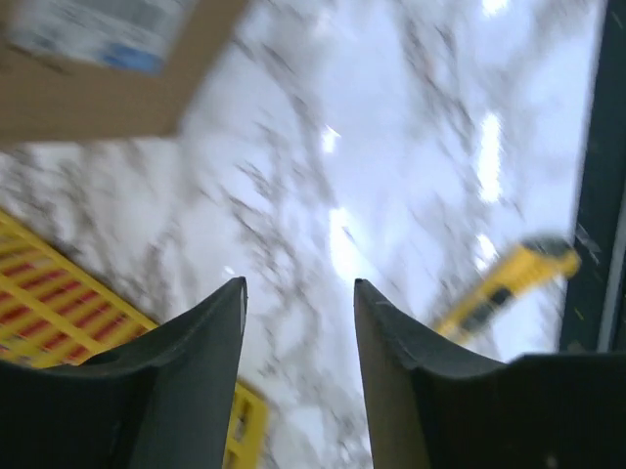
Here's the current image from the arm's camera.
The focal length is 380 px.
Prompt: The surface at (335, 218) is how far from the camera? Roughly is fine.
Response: 266 millimeters.

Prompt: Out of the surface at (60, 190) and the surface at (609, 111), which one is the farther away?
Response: The surface at (60, 190).

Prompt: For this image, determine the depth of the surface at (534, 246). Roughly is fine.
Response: 247 millimeters.

